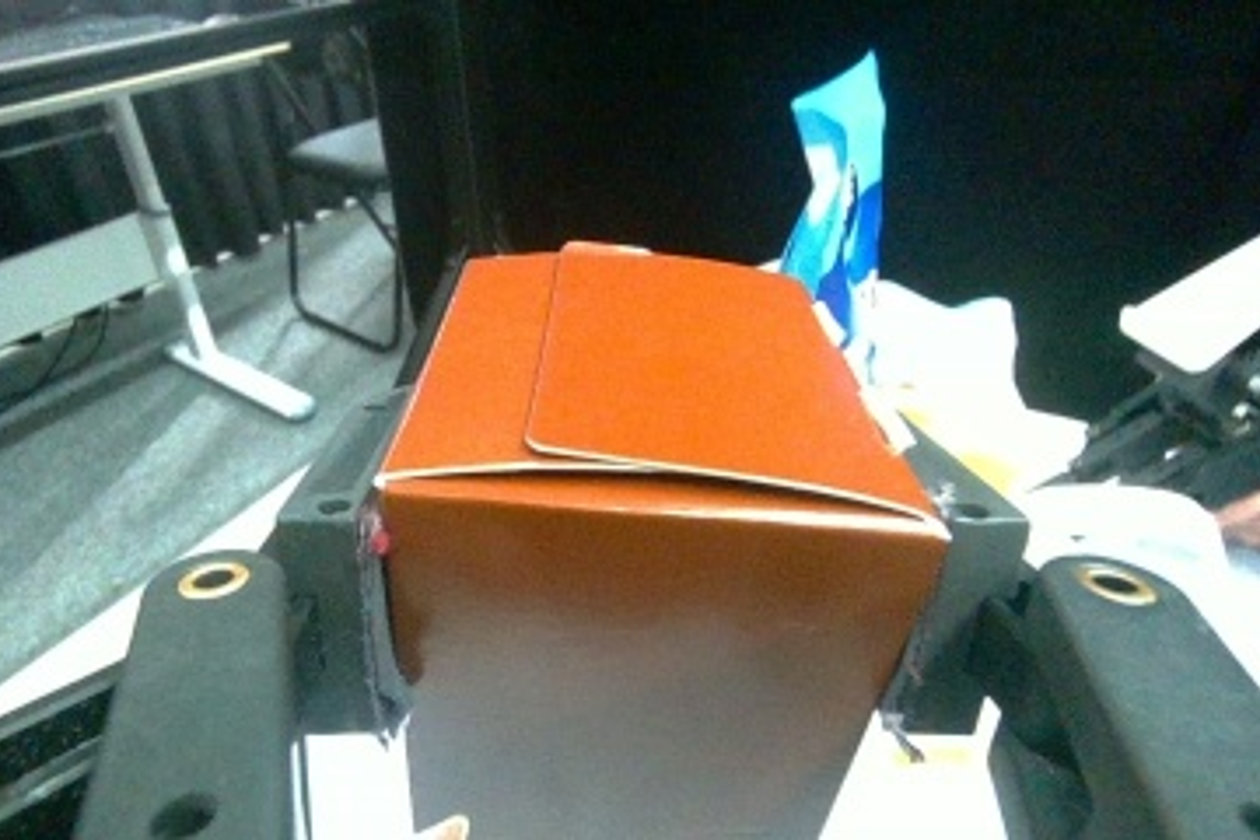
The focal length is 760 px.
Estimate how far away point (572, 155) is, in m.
1.481
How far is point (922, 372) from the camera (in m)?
0.486
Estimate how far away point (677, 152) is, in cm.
134.4
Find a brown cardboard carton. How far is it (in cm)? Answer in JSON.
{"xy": [666, 530], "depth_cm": 7.3}
